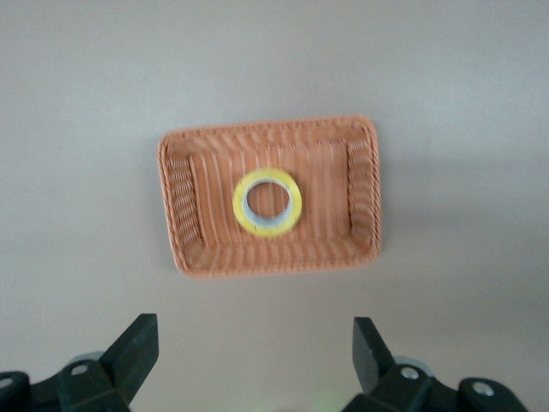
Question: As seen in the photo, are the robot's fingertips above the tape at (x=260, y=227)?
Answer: No.

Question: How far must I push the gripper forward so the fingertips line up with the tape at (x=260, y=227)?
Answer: Estimated 406 mm.

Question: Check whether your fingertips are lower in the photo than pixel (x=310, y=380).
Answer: No.

